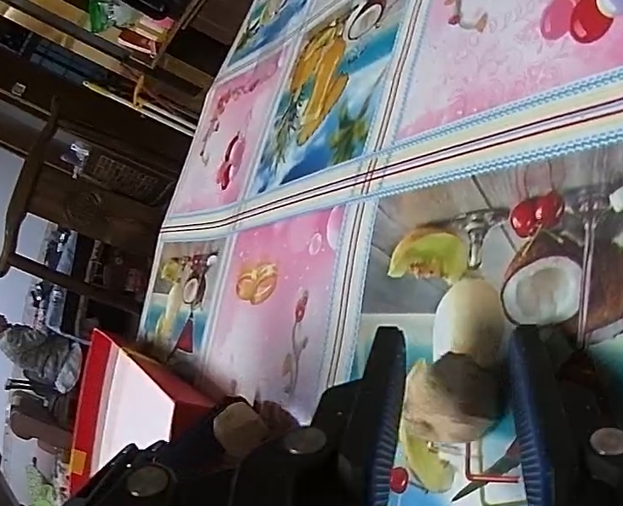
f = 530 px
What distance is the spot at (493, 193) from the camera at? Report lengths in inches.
5.8
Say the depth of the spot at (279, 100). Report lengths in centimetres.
34.3
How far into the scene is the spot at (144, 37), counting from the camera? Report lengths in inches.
74.2
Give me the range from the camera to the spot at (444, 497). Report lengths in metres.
0.130
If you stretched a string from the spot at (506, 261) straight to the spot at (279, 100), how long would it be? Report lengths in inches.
9.6
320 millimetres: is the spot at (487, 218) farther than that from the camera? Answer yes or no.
No.
